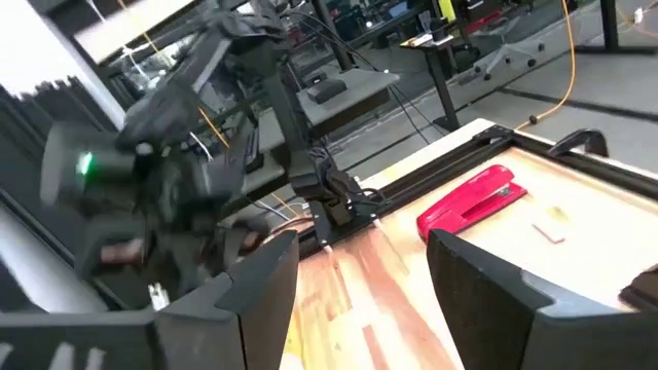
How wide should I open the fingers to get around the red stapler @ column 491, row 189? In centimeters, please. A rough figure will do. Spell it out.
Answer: Six centimetres.
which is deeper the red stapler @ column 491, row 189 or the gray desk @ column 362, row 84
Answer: The gray desk.
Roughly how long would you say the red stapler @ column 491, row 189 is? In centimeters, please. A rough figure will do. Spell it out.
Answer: Sixteen centimetres.
